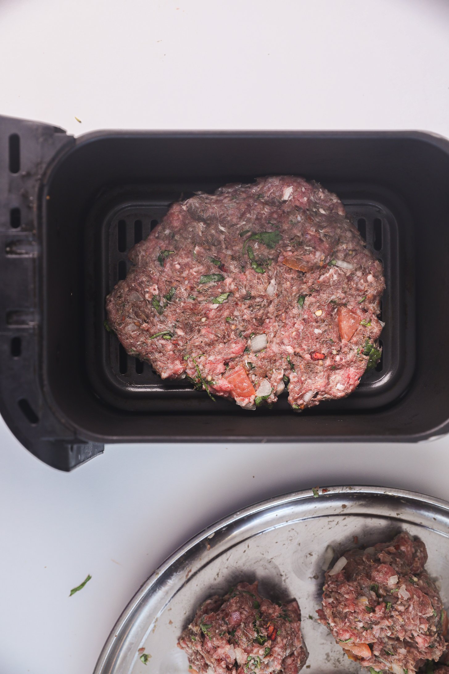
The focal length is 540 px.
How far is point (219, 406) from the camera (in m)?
0.318
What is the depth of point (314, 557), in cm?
32.8
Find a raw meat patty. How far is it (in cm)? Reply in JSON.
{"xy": [254, 295], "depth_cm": 30.1}
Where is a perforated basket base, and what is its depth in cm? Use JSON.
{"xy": [180, 394], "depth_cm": 32.3}
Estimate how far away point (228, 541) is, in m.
0.323
